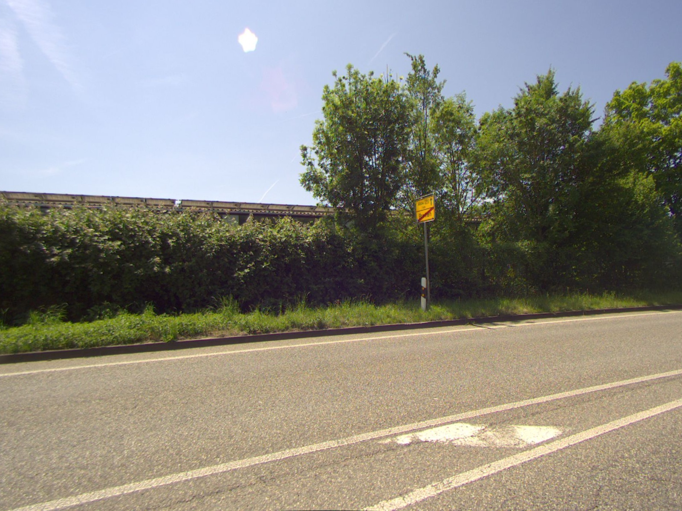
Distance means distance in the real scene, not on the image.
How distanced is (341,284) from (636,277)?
15.9m

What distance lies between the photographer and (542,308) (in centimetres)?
1201

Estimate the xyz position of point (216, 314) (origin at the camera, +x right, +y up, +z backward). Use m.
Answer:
(-2.46, -1.13, -8.24)

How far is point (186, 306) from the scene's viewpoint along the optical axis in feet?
32.4

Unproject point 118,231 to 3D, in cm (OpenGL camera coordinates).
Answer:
(-509, 53, -946)

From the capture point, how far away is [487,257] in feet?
52.6

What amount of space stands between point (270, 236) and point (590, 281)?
1477 centimetres

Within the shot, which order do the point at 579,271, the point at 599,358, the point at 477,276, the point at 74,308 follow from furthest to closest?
the point at 579,271 → the point at 477,276 → the point at 74,308 → the point at 599,358

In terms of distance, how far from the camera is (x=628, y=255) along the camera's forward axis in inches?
811

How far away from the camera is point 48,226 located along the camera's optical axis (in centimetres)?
917

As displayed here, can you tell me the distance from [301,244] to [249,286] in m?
2.01

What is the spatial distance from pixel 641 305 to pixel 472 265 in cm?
539

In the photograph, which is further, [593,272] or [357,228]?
[593,272]

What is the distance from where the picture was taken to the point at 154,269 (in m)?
8.96

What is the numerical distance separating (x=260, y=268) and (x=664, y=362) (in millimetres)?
8293

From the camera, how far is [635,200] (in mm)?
19809

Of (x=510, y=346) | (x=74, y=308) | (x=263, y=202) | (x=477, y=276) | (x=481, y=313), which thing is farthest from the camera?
(x=263, y=202)

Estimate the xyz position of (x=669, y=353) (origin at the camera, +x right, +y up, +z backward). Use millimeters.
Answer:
(5298, -1516, -6893)

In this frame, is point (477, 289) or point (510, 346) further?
point (477, 289)

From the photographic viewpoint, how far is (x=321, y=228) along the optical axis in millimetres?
12463

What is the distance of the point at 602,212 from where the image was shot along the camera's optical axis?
1849 centimetres

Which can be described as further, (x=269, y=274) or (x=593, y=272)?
(x=593, y=272)

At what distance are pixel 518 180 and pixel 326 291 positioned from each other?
13.9 meters
